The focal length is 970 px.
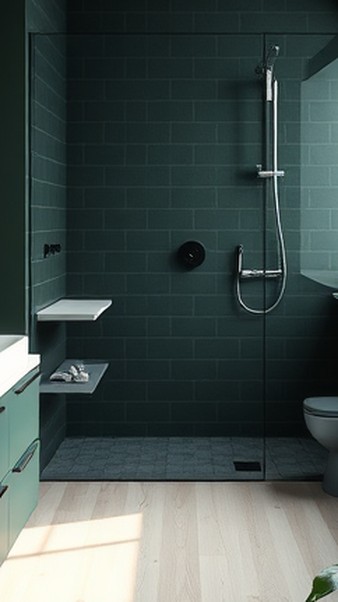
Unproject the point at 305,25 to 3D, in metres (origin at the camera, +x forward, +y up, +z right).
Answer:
(5.97, 1.71, 0.85)

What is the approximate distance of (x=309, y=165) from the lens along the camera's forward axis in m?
4.90

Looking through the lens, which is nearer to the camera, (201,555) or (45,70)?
(201,555)

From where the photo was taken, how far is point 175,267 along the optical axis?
5.57 metres

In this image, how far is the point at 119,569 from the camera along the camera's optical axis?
3621mm

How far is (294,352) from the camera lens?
5.81 metres

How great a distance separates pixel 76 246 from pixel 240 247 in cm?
102

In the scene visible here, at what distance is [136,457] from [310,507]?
1166 millimetres

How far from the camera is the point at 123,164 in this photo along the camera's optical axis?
17.7ft

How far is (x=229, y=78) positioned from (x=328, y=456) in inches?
80.5

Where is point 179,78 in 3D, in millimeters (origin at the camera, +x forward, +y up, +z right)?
(5295, 1228, 58)

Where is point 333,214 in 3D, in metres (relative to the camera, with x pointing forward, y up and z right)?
(4.93, 0.44, 0.83)

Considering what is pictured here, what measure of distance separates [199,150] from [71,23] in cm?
136

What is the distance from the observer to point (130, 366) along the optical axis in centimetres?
560

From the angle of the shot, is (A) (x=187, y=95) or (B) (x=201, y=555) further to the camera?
(A) (x=187, y=95)

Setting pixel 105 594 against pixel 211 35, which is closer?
pixel 105 594

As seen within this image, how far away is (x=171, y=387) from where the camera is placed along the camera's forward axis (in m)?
5.58

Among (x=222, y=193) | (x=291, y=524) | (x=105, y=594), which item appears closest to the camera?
(x=105, y=594)

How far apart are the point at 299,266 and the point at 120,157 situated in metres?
1.20

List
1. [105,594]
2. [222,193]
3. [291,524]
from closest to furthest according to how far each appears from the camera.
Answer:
[105,594]
[291,524]
[222,193]

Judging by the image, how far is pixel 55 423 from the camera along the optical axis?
5.23 meters

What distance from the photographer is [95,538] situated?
398 cm

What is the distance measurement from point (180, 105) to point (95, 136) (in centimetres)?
56
